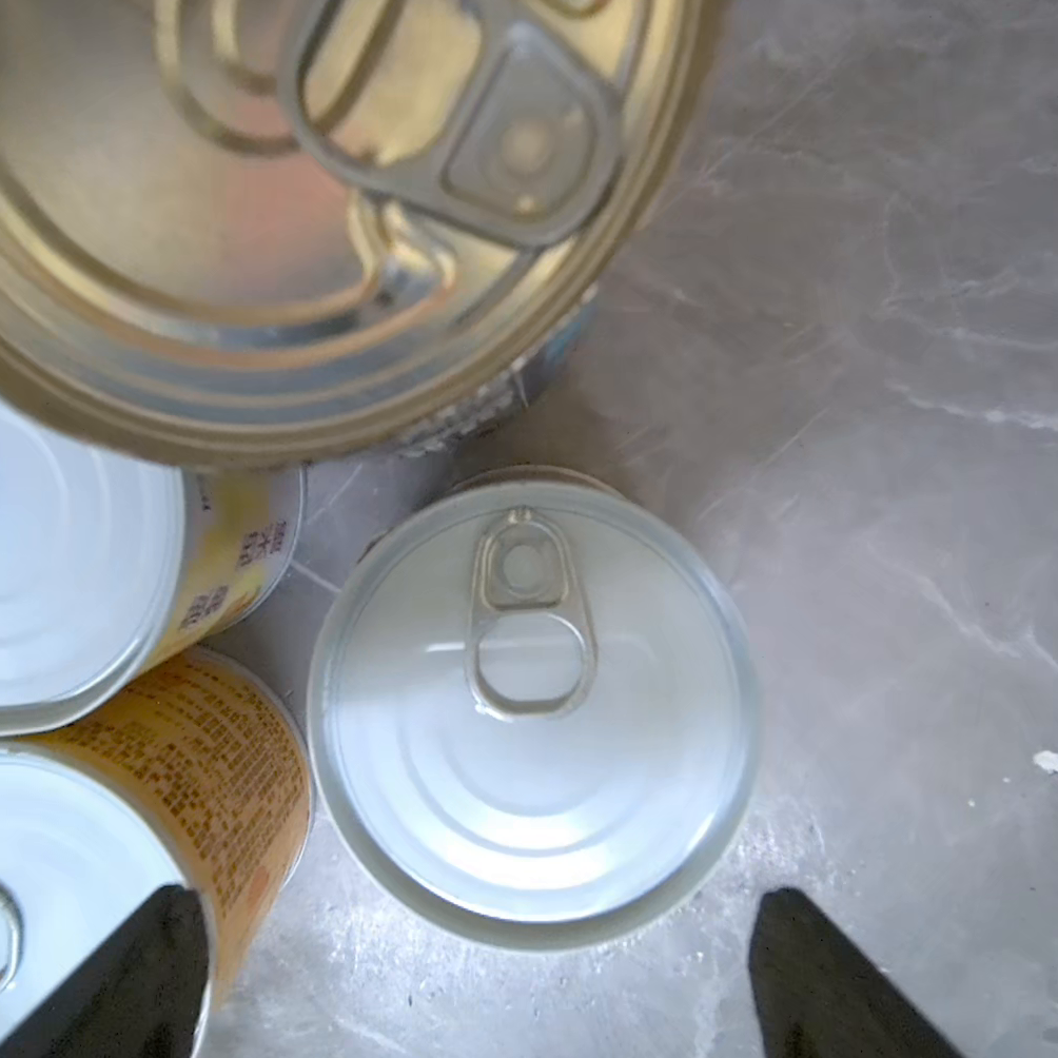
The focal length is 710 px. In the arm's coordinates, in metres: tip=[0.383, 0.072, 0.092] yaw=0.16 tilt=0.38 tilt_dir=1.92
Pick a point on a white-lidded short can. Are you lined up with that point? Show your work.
White-lidded short can: pixel (533, 703)
Spot straight below the gripper: (480, 813)
Offset right in the image ~ 0.009 m
Offset up in the image ~ 0.019 m
Image right, in the arm's axes = (cos(yaw), sin(yaw)) = (cos(0.16), sin(0.16)) = (0.987, 0.159)
Image up, in the arm's axes = (-sin(yaw), cos(yaw)) = (-0.159, 0.987)
Move = offset right * image right + offset up * image up = 0.009 * (0.987, 0.159) + 0.019 * (-0.159, 0.987) = (0.006, 0.020) m
New position = tip + move = (0.383, 0.072) + (0.006, 0.020) = (0.389, 0.092) m
Length of the move = sqrt(0.006**2 + 0.020**2) = 0.021 m
Lined up (within 0.02 m)? 0.021 >= 0.02, so no
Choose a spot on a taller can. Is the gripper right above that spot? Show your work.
Taller can: pixel (238, 154)
Spot straight below the gripper: (480, 813)
Offset right in the image ~ -0.022 m
Offset up in the image ~ 0.086 m
Image right, in the arm's axes = (cos(yaw), sin(yaw)) = (cos(0.16), sin(0.16)) = (0.987, 0.159)
Image up, in the arm's axes = (-sin(yaw), cos(yaw)) = (-0.159, 0.987)
Move = offset right * image right + offset up * image up = -0.022 * (0.987, 0.159) + 0.086 * (-0.159, 0.987) = (-0.035, 0.081) m
New position = tip + move = (0.383, 0.072) + (-0.035, 0.081) = (0.348, 0.153) m
Length of the move = sqrt((-0.035)**2 + 0.081**2) = 0.088 m
Lined up (within 0.02 m)? 0.088 >= 0.02, so no
